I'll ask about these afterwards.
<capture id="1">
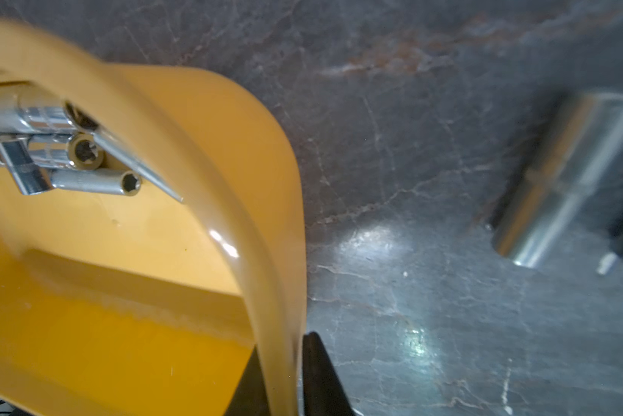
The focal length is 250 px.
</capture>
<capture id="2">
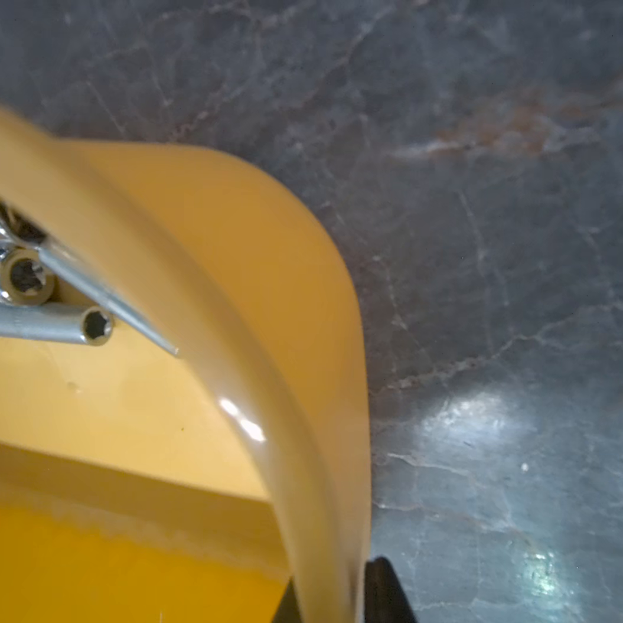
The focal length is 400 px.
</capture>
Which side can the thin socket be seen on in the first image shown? Left
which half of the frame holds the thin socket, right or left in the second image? Left
